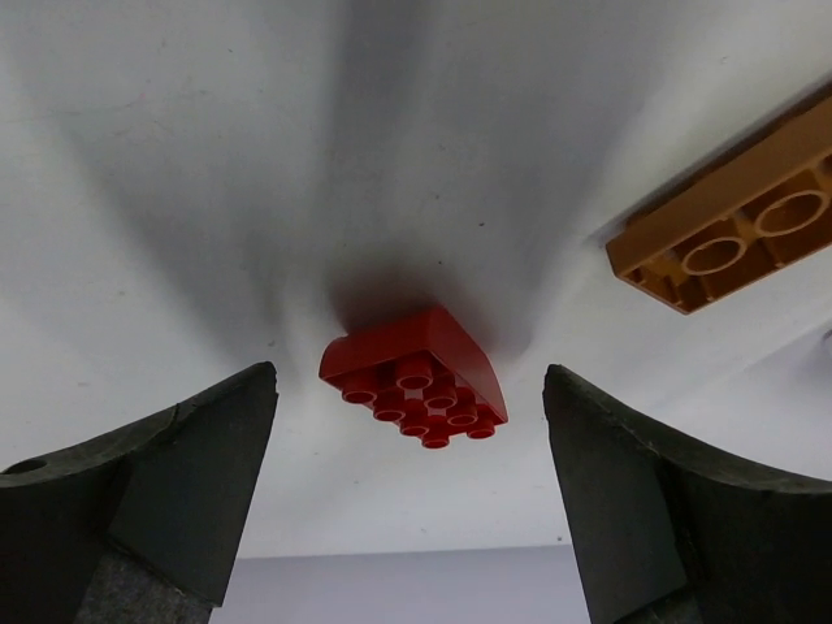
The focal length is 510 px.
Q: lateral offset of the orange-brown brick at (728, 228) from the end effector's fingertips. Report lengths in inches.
2.7 in right
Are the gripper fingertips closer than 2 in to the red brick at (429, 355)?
Yes
